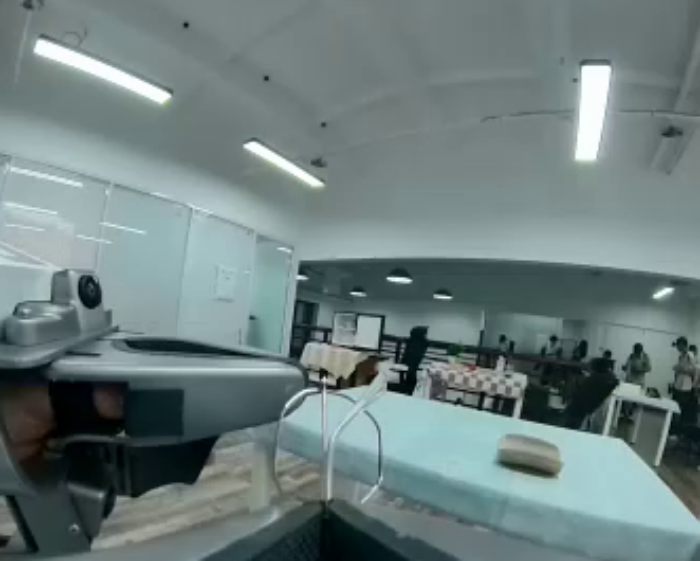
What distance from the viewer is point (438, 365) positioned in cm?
306.1

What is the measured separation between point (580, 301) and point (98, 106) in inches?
303.57

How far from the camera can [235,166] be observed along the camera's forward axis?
4397 millimetres

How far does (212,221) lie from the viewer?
162.55 inches

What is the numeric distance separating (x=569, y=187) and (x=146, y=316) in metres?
5.28

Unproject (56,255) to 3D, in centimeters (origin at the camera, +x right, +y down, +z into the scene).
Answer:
(-295.2, -40.7, 256.5)

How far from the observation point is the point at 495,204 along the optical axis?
4.02m

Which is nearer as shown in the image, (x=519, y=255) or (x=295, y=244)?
(x=519, y=255)

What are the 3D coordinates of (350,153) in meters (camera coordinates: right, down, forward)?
(0.014, -1.953, 4.921)

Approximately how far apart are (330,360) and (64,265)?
3.16 m

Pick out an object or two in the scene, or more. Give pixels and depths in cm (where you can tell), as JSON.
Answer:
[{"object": "glasses", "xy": [326, 451]}, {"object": "table", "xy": [580, 500], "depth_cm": 48.3}, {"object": "case", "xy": [529, 458], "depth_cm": 62.4}]

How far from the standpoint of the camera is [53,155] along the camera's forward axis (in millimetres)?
2539

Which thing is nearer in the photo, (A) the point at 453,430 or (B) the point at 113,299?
(A) the point at 453,430

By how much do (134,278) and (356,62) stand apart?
10.847 ft

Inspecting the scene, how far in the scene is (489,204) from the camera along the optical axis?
4065 millimetres

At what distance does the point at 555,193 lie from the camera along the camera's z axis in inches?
144.11

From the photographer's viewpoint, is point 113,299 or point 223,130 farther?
point 223,130

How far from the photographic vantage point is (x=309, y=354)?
392.0 centimetres
